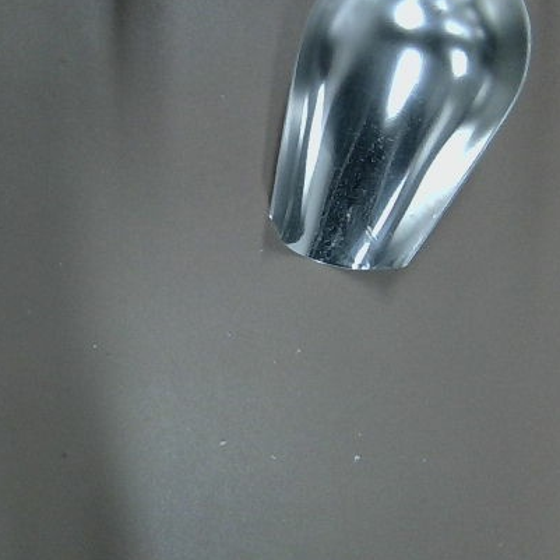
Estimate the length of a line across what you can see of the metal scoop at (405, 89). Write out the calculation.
True span: about 9.6 cm
Edge pixels: (296, 64), (507, 114)
Apparent span = sqrt((507 - 296)^2 + (114 - 64)^2) = 217 px
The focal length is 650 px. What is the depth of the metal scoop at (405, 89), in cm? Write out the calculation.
Depth = focal length * true span / apparent span = 650 * 9.6 / 217 = 28.8 cm
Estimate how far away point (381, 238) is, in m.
0.303
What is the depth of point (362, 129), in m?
0.293
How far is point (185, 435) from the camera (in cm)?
32.5
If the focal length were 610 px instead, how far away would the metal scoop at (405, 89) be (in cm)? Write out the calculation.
Depth = focal length * true span / apparent span = 610 * 9.6 / 217 = 27.0 cm
